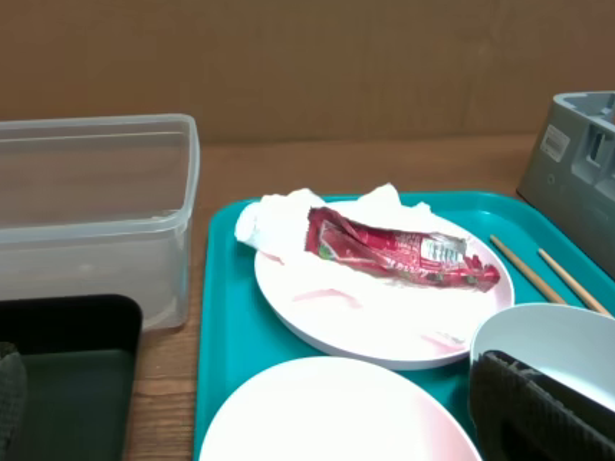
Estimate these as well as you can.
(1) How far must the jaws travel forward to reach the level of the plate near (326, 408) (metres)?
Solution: 0.091 m.
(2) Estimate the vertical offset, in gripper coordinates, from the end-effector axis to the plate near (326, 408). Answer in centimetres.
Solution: Down by 12.0 cm.
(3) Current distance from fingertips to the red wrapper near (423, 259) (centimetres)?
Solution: 27.3 cm.
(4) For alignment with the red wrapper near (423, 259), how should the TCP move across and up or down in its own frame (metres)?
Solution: Right by 0.125 m / down by 0.112 m.
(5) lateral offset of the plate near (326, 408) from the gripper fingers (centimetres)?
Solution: Right by 3.8 cm.
